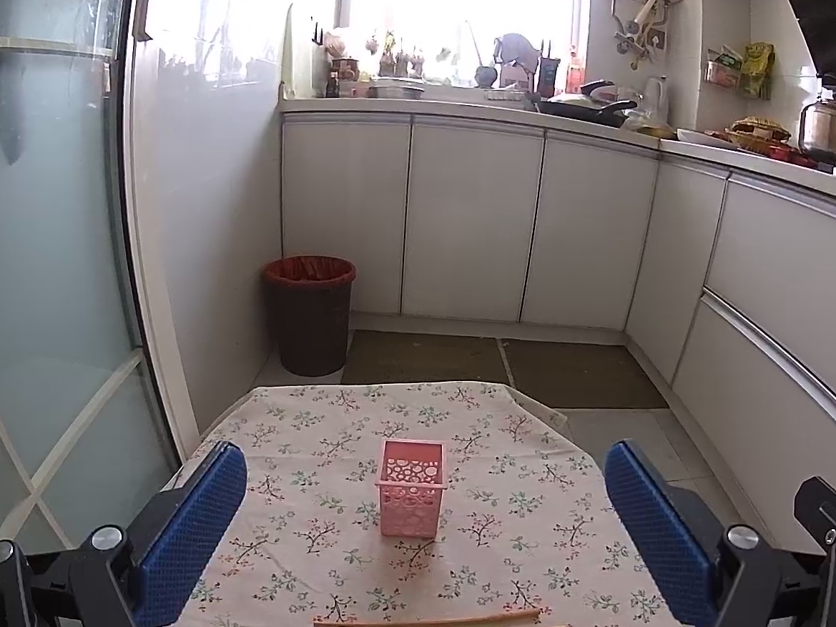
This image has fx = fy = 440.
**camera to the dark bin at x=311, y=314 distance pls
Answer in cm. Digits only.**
118.0

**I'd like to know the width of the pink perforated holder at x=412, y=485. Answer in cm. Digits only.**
7.0

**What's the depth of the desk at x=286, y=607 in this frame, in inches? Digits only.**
15.2

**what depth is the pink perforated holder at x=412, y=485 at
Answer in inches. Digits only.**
17.9

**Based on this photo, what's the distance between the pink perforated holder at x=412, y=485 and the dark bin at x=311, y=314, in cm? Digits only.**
81.1

